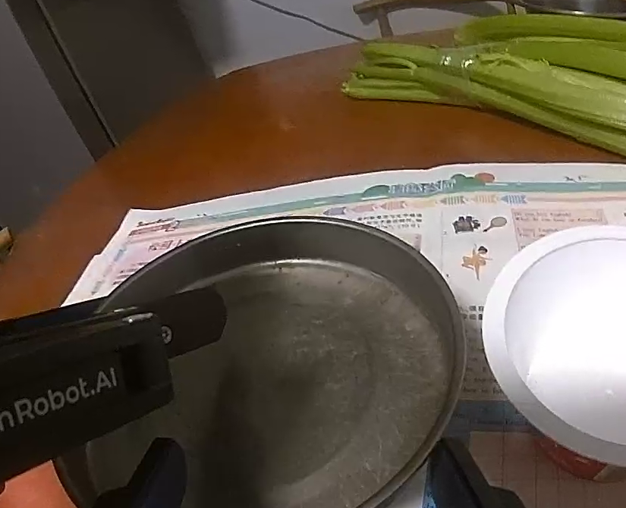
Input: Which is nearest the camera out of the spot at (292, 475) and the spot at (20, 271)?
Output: Closer: the spot at (292, 475)
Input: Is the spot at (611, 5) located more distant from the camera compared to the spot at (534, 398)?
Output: Yes
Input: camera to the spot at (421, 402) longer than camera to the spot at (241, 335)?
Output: No
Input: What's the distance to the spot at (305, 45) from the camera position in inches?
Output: Around 53.4 inches.
